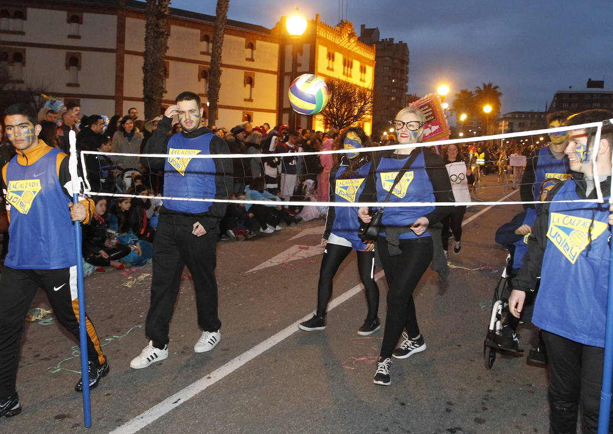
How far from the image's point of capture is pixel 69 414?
383 cm

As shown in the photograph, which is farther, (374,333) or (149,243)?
(149,243)

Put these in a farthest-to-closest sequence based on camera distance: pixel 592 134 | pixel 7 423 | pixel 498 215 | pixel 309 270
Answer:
pixel 498 215 > pixel 309 270 > pixel 7 423 > pixel 592 134

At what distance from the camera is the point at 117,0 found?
42.8 m

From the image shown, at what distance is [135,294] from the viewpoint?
6.91 metres

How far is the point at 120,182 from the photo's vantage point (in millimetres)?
9115

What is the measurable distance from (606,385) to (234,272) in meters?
6.08

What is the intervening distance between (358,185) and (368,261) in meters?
0.73

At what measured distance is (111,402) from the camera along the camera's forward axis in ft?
13.2

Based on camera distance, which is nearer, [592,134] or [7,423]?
[592,134]

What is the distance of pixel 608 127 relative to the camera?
2.54 meters

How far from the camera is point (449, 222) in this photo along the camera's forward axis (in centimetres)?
955

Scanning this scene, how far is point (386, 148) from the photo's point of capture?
351 cm

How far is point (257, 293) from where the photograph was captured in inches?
273

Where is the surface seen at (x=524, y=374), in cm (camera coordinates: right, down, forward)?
(185, 134, 463)

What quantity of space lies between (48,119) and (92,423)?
5955mm

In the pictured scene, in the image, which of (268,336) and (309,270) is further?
(309,270)

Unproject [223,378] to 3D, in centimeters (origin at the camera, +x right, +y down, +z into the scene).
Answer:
(-66, 129, 440)

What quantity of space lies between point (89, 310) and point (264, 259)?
3267 mm

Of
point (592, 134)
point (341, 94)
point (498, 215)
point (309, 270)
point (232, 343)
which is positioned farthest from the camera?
point (341, 94)

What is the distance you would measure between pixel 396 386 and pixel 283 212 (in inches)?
322

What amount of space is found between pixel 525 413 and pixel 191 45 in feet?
155

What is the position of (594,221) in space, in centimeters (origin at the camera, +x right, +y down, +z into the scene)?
(144, 2, 269)
